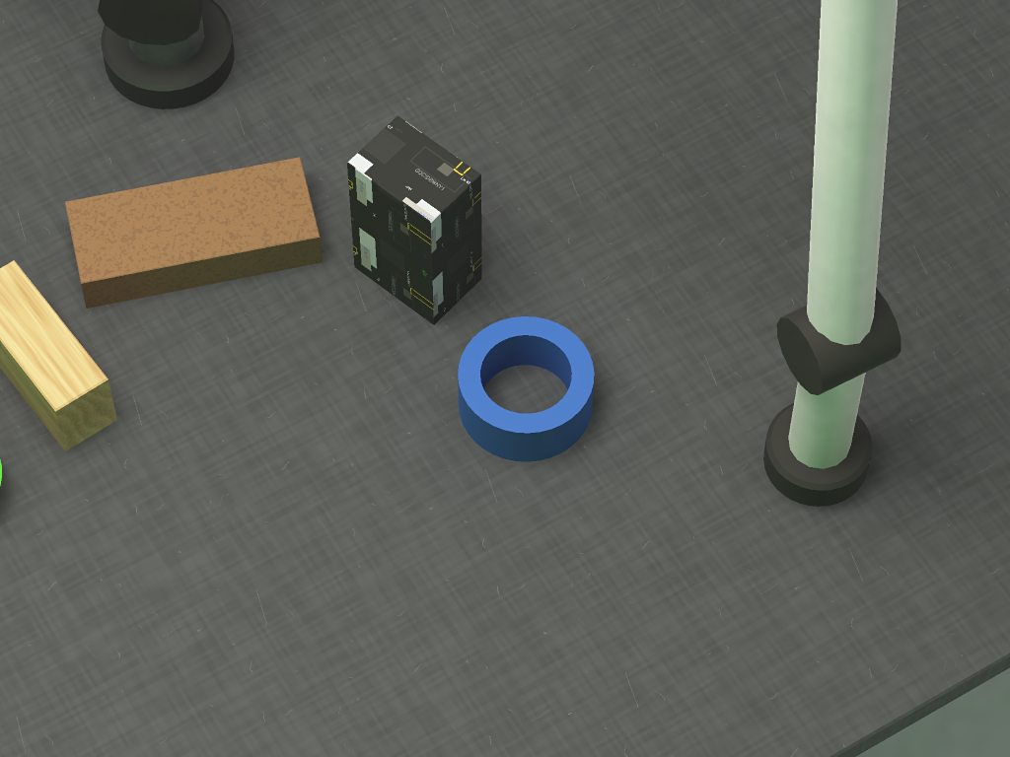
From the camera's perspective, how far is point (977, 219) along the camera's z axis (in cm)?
266.4

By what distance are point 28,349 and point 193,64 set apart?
1.116ft

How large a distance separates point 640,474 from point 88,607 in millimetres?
467

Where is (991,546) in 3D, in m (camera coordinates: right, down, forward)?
(0.399, 0.138, 2.498)

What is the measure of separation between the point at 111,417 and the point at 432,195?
0.331 m

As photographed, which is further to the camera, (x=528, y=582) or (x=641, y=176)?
(x=641, y=176)

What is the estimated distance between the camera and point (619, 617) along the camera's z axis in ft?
8.081

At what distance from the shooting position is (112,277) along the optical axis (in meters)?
2.582

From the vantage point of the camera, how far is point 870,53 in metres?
2.073

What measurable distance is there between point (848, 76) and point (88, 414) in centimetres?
75.9

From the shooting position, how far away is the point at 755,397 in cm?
257.0

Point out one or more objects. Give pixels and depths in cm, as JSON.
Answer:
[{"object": "box", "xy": [193, 232], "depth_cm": 260.5}]

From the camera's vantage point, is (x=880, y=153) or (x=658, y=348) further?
(x=658, y=348)

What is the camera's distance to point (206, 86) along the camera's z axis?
2.710 m

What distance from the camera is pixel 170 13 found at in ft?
8.573

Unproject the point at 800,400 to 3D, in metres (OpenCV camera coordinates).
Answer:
(0.236, 0.018, 2.432)

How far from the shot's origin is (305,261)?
2.630m

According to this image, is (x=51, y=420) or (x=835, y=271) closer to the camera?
(x=835, y=271)
